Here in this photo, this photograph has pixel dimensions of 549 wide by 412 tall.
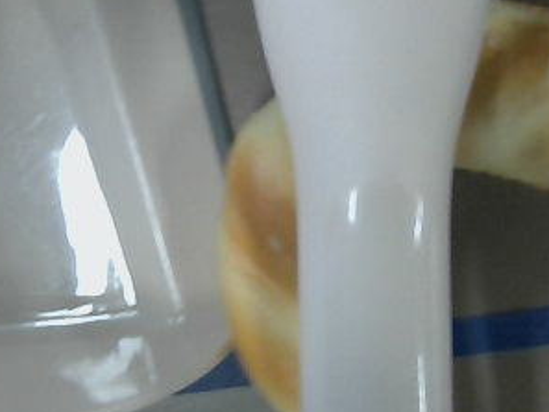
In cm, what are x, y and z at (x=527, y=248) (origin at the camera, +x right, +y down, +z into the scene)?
(5.7, 1.0, 19.2)

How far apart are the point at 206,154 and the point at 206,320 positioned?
0.039 m

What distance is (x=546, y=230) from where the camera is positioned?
19.1cm

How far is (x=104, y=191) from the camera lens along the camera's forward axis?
19.1 cm

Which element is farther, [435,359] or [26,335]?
[26,335]

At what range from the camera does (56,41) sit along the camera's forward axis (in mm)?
184

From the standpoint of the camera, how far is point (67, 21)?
0.600 feet

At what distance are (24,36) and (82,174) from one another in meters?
0.031

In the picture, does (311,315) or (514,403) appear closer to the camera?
(311,315)

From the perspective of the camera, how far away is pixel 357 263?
0.123m

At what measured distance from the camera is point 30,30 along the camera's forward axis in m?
0.184

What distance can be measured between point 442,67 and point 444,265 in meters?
0.029

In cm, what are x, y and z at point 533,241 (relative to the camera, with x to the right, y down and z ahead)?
(5.8, 0.8, 19.1)

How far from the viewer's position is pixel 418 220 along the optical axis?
12.4 cm

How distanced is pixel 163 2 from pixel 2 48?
35mm

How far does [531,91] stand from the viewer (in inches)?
6.94

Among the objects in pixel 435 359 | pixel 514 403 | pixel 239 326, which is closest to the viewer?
pixel 435 359

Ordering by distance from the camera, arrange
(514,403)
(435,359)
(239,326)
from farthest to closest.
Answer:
1. (514,403)
2. (239,326)
3. (435,359)

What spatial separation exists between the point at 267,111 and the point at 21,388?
0.094m

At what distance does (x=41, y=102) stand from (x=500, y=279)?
109mm

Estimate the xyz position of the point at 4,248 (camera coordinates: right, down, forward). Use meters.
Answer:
(-0.061, 0.010, 0.197)

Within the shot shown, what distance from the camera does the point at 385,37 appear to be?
122 mm
